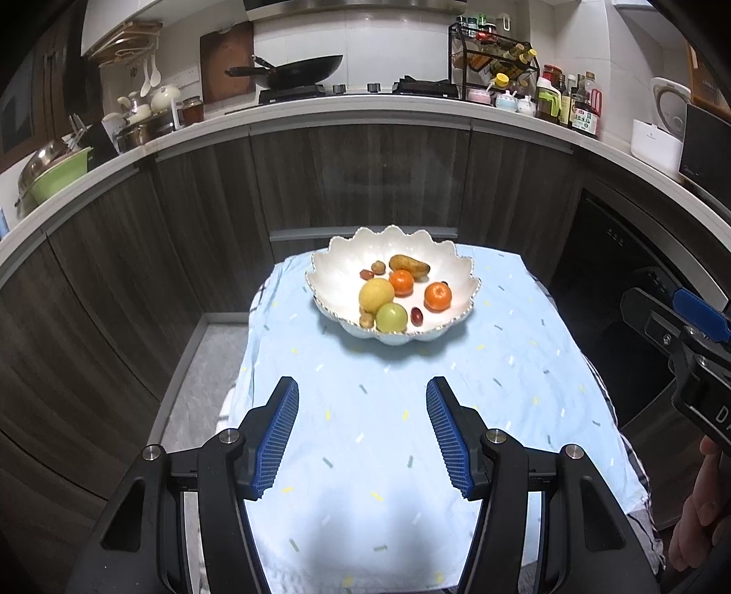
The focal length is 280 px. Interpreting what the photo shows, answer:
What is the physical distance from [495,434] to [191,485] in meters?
0.09

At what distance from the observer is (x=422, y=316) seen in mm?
438

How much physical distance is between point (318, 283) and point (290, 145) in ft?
1.46

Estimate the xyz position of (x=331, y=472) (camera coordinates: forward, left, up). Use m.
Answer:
(0.281, 0.035, -0.184)

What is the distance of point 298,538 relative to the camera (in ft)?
0.72

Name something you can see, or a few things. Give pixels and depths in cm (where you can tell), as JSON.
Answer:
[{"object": "brown oblong fruit", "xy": [409, 265], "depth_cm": 49.1}, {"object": "bottle rack", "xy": [498, 59]}, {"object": "yellow fruit", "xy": [376, 294], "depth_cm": 42.8}, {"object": "wok", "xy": [292, 73], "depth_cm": 62.6}, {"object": "light blue cloth", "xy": [388, 434], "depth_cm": 31.6}, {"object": "green fruit", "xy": [391, 317], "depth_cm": 40.4}]

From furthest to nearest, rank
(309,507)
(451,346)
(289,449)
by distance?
(451,346) > (289,449) > (309,507)

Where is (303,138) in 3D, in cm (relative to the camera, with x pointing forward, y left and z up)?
(62.1, 15.1, 44.7)

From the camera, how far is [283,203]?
29.67 inches

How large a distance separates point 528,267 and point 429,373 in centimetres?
75.7

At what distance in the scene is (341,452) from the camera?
300 mm

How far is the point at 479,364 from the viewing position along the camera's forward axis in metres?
0.39

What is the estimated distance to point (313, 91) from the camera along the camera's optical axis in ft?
2.24

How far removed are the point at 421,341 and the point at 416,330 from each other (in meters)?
0.02

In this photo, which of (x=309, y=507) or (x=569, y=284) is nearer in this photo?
(x=309, y=507)

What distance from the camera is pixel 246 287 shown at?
97.0 cm

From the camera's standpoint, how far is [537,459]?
0.216ft

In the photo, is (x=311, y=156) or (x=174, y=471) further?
(x=311, y=156)
